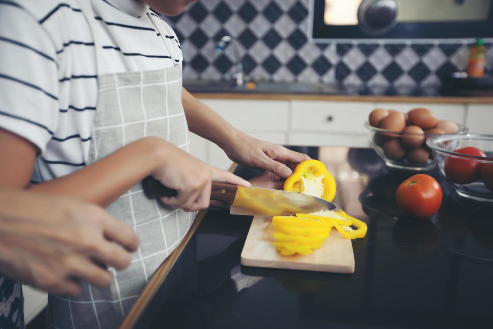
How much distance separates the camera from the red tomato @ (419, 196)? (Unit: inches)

31.4

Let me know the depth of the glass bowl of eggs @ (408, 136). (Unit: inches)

40.3

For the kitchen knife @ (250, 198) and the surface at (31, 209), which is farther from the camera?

kitchen knife @ (250, 198)

